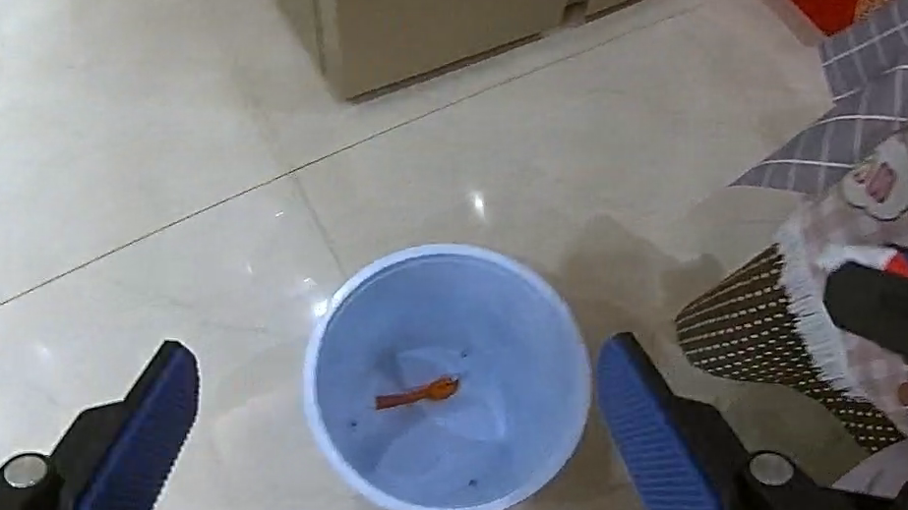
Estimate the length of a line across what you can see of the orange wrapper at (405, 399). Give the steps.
Actual size ≈ 10.3 cm
Endpoints: (376, 408), (459, 383)
Size in the image = √((459 − 376)² + (408 − 383)²) = 87 px
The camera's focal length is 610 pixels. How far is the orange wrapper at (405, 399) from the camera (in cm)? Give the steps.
Distance = focal length × actual size / size in the image = 610 × 10.3 / 87 = 72.2 cm
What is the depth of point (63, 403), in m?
0.70
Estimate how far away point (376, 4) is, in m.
0.78
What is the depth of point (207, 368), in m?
0.74
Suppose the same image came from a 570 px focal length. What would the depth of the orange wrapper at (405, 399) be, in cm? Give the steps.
Distance = focal length × actual size / size in the image = 570 × 10.3 / 87 = 67.5 cm
